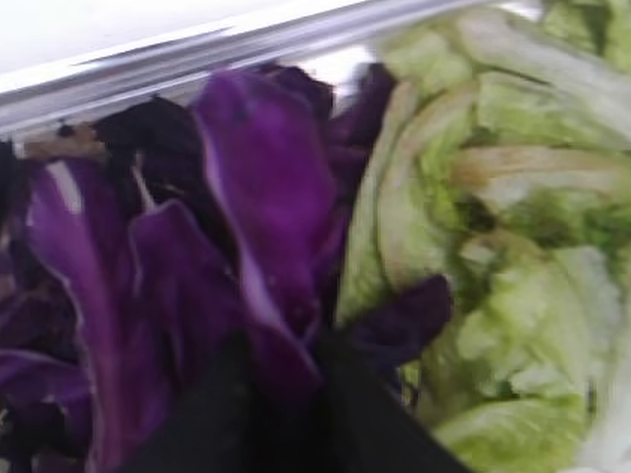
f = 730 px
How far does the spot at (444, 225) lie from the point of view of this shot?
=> 0.171 m
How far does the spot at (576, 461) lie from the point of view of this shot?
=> 0.181 m
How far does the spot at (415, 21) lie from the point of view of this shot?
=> 0.171 m
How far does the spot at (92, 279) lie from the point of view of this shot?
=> 0.153 m
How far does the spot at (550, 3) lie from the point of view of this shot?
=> 0.174 m
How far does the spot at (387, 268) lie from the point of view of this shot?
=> 0.172 m
